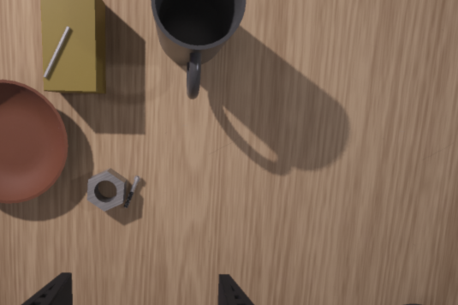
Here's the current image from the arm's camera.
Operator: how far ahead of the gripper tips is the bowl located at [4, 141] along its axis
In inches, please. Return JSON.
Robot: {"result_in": 9.0}
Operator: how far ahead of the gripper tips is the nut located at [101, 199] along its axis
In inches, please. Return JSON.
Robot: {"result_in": 8.6}
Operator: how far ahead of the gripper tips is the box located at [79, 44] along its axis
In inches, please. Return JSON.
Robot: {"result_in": 7.3}
